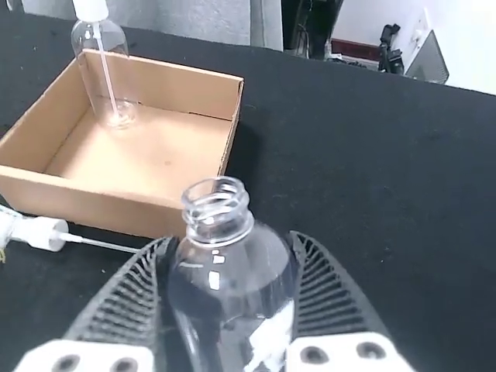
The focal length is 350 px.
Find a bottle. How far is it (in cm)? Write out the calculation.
Position in the image: (98, 39)
Edges: (80, 67), (127, 57)
Span in pixels = √((127 - 80)² + (67 - 57)²) = 48 px
Actual span ≈ 3.9 cm
Depth = focal length × actual span / span in pixels = 350 × 3.9 / 48 = 28.4 cm
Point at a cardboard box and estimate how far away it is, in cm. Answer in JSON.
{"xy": [76, 170], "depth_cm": 30.2}
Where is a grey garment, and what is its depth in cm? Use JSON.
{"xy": [243, 22], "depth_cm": 56.8}
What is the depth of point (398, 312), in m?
0.248
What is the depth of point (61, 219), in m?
0.261
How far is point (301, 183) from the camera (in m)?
0.307
